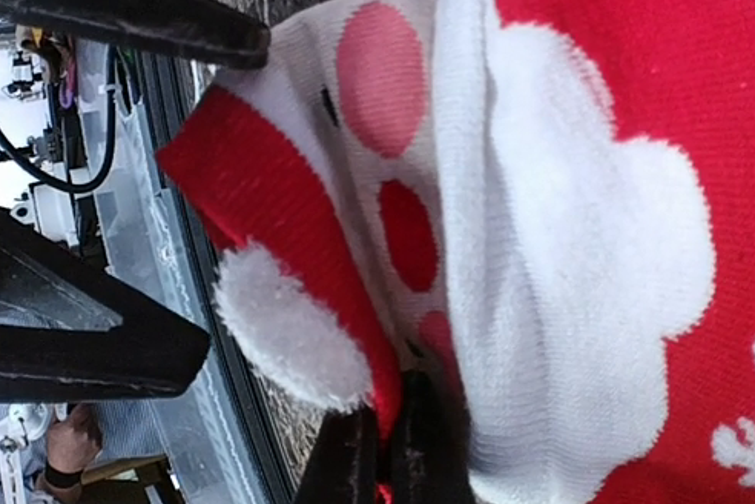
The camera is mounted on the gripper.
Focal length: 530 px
Along the approach axis only, how far from the fingertips to the red fabric seen at (252, 188)?
Answer: 0.9cm.
The red fabric seen at (252, 188) sideways from the fingers: how far?
Answer: About 1.8cm left, I think.
